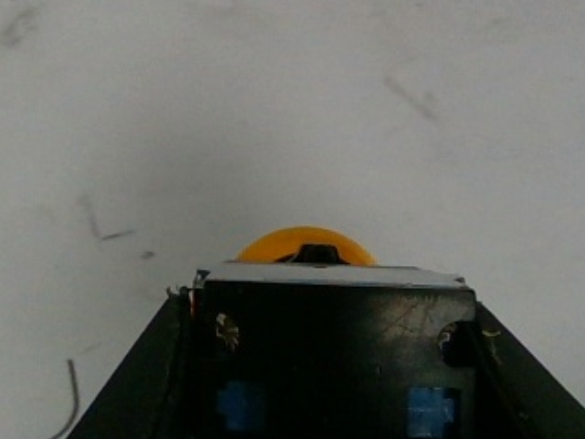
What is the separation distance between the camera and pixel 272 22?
441 mm

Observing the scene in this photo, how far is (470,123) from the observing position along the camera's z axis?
0.42m

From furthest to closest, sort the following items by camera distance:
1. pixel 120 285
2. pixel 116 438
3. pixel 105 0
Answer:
1. pixel 105 0
2. pixel 120 285
3. pixel 116 438

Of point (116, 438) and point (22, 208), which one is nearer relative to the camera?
point (116, 438)

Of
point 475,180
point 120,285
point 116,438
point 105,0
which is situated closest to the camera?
point 116,438

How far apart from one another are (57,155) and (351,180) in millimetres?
160

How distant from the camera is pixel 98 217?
37.7 centimetres

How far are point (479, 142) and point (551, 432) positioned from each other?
0.36 meters

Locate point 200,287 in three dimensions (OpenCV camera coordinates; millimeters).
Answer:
(-11, 8, 89)

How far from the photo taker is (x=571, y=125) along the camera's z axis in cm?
42.9

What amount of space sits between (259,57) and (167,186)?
10.0cm

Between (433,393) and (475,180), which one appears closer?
(433,393)

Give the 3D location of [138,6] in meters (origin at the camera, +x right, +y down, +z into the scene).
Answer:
(-0.095, -0.131, 0.436)

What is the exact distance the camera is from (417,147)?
41.3cm

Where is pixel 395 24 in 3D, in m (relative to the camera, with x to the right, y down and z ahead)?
(0.064, -0.121, 0.449)

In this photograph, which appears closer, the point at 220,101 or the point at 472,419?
the point at 472,419

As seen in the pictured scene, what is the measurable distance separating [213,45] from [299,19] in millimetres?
57

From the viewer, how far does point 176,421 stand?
0.08 metres

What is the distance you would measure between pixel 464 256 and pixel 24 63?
0.884 feet

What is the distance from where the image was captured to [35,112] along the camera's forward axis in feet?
1.31

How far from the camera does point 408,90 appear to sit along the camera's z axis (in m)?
0.43

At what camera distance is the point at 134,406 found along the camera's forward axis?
0.08m
